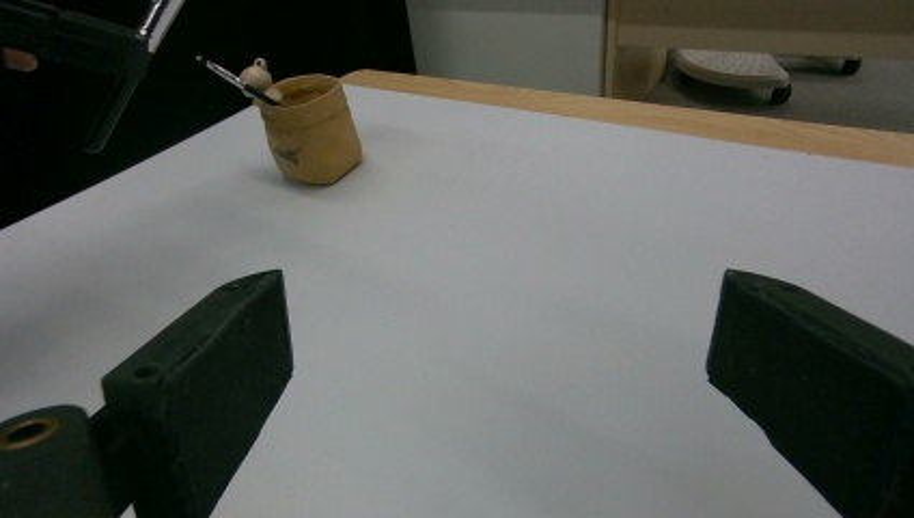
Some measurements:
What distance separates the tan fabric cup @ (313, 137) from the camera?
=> roughly 39.5 centimeters
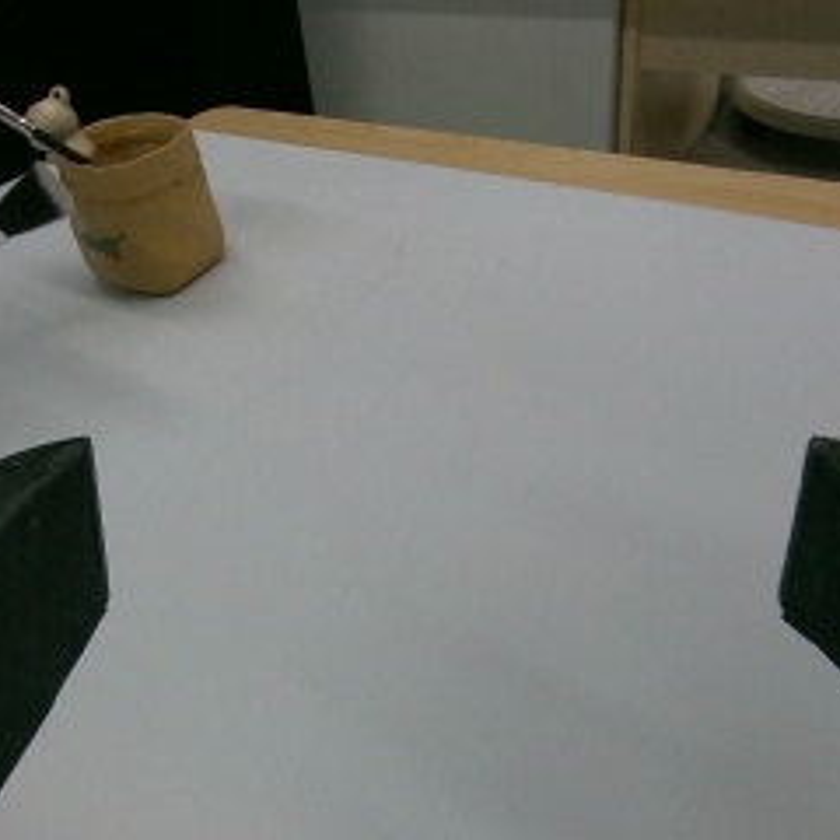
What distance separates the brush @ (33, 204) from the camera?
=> roughly 32.6 centimeters
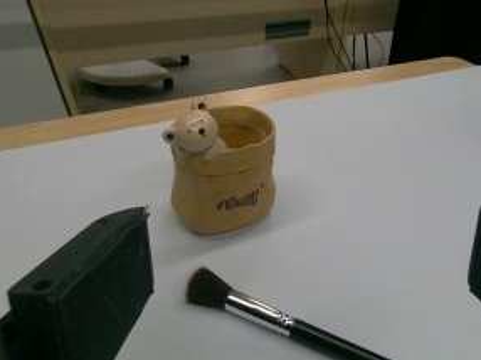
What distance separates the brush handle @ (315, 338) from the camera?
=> roughly 21.6 centimeters
